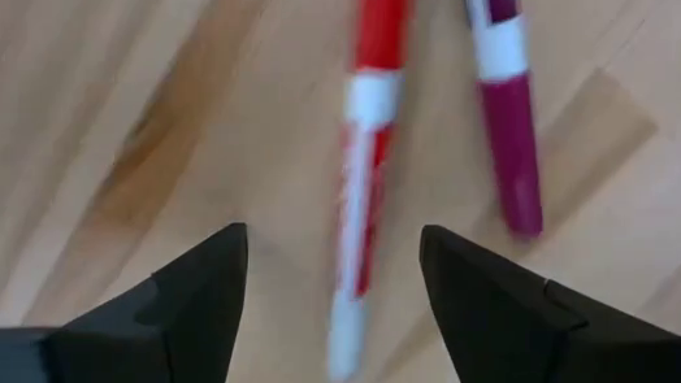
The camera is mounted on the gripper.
tool tip to the magenta-and-white marker near x=501, y=79 along axis = 0.6 cm
left-right and up-down from the gripper's centerline to the magenta-and-white marker near x=501, y=79 = right: 3.7 cm, then up: 4.2 cm
the red-and-white marker near x=367, y=133 depth value = 10.2 cm
